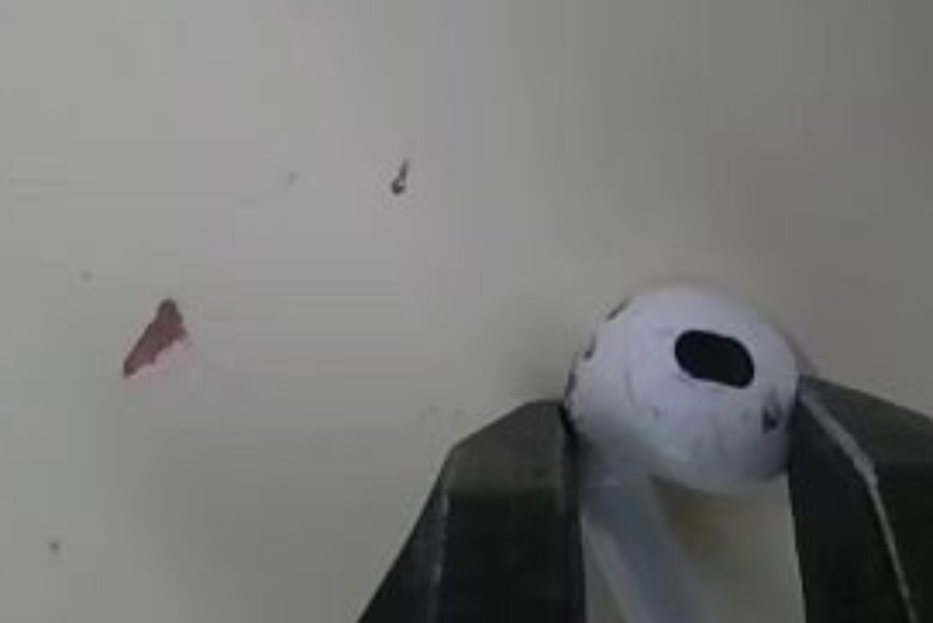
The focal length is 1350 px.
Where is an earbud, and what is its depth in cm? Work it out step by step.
Pixel: (683, 383)
Edges: (620, 606), (717, 294)
Size in the image = sqrt((717 - 620)^2 + (606 - 294)^2) = 327 px
Real size: about 2.4 cm
Distance = focal length * real size / size in the image = 1350 * 2.4 / 327 = 9.9 cm
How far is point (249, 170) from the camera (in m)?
0.101
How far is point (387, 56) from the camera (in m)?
0.098
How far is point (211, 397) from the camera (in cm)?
10.5
